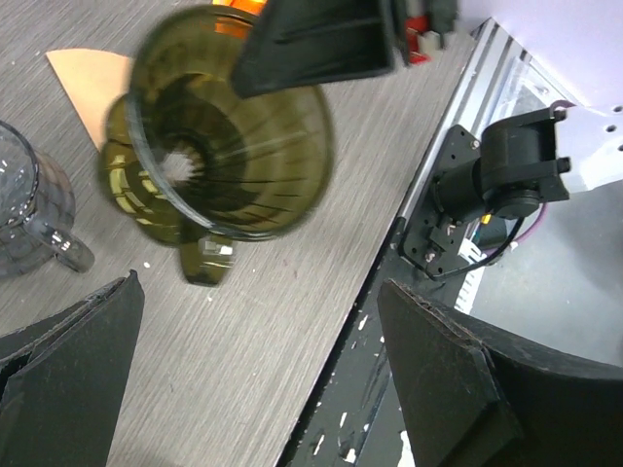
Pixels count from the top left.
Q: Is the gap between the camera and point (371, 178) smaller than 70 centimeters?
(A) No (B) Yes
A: B
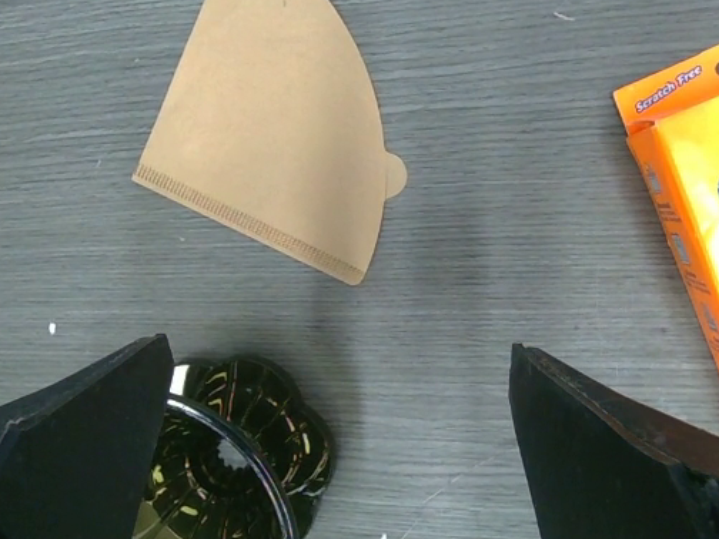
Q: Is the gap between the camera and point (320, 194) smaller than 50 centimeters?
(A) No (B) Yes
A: B
